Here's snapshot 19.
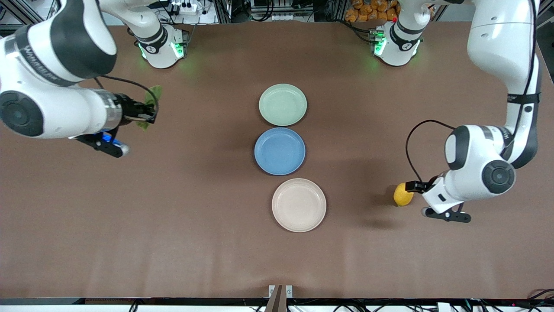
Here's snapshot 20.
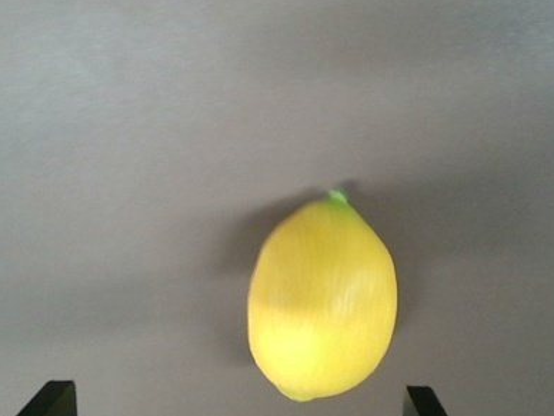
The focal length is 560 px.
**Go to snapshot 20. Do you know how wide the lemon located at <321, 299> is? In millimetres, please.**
74

